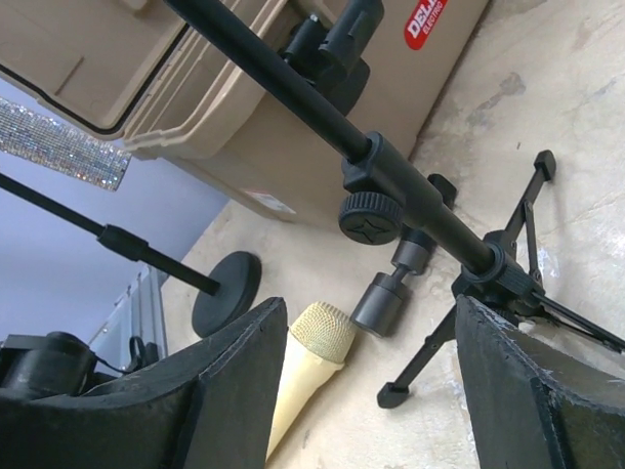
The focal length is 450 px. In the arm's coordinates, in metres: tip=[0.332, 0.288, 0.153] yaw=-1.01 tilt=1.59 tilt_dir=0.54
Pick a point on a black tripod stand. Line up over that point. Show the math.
Black tripod stand: at (391, 200)
Where the gripper would land: (535, 449)
Gap right in the picture ≈ 0.026 m, ignoring height (the point only appears left of the landing spot because of the viewpoint)
Gap up in the picture ≈ 0.031 m
Picture right, in the arm's axes = (cos(yaw), sin(yaw)) = (cos(-1.01), sin(-1.01)) = (0.532, -0.847)
Picture up, in the arm's axes = (-sin(yaw), cos(yaw)) = (0.847, 0.532)
Move = gap right · picture right + gap up · picture up = 0.026 · (0.532, -0.847) + 0.031 · (0.847, 0.532) = (0.040, -0.006) m
Goal = tip + move = (0.332, 0.288) + (0.040, -0.006) = (0.372, 0.282) m
Length of the move = √(0.040² + (-0.006)²) = 0.040 m
Lined up before moving (within 0.02 m)? 0.040 ≥ 0.02, so no
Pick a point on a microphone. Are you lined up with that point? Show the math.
Microphone: at (323, 328)
Where the gripper would land: (535, 449)
Gap right in the picture ≈ -0.112 m
Gap up in the picture ≈ 0.098 m
Picture right, in the arm's axes = (cos(yaw), sin(yaw)) = (cos(-1.01), sin(-1.01)) = (0.532, -0.847)
Picture up, in the arm's axes = (-sin(yaw), cos(yaw)) = (0.847, 0.532)
Move = gap right · picture right + gap up · picture up = -0.112 · (0.532, -0.847) + 0.098 · (0.847, 0.532) = (0.023, 0.147) m
Goal = tip + move = (0.332, 0.288) + (0.023, 0.147) = (0.355, 0.435) m
Length of the move = √(0.023² + 0.147²) = 0.149 m
Lined up (within 0.02 m)? 0.149 ≥ 0.02, so no
